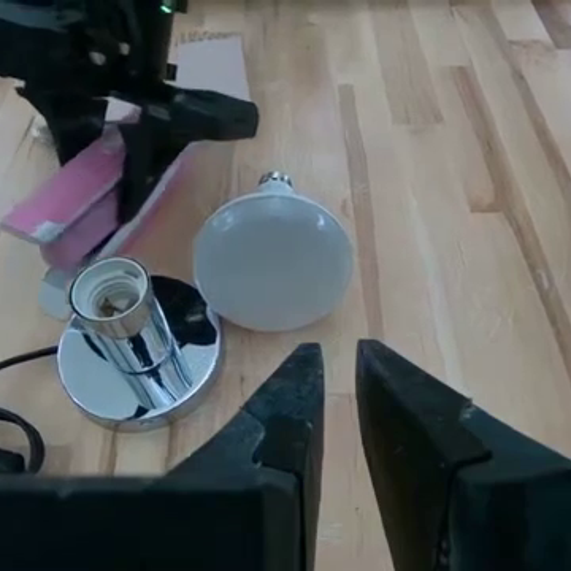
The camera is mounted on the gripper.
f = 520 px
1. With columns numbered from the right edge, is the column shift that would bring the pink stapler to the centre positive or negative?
Negative
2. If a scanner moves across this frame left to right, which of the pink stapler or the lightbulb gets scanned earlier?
The pink stapler
